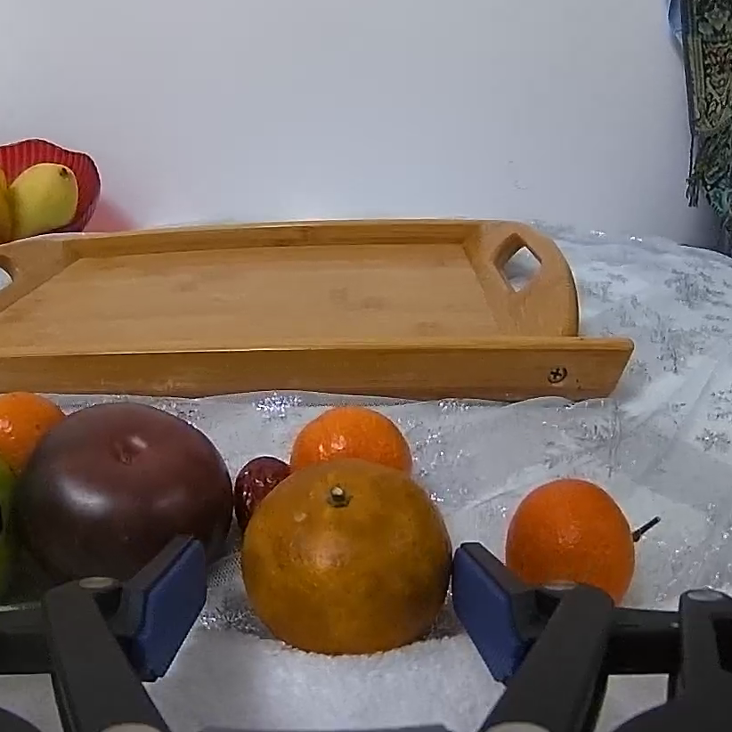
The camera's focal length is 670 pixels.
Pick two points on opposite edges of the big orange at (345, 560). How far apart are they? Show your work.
Physical size ≈ 4.8 cm
Edges: (345, 459), (345, 654)
Size in the image = 654 - 459 = 195 px
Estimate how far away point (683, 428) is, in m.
0.243
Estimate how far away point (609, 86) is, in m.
0.697
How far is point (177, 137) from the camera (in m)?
0.760
